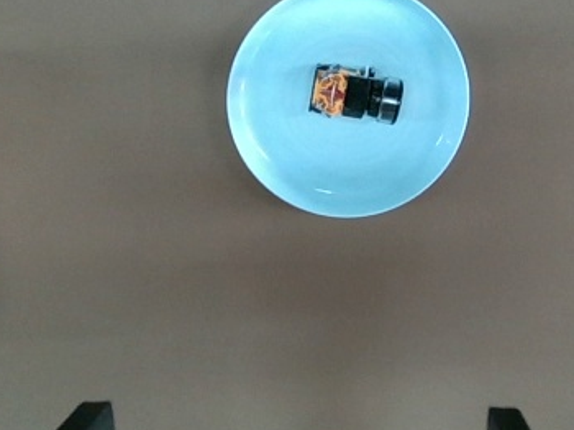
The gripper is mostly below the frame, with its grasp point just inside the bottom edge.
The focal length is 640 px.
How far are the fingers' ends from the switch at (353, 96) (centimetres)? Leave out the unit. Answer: 33.5
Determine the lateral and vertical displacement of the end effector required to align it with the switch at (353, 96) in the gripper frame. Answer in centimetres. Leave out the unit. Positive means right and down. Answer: [1.7, -9.4]
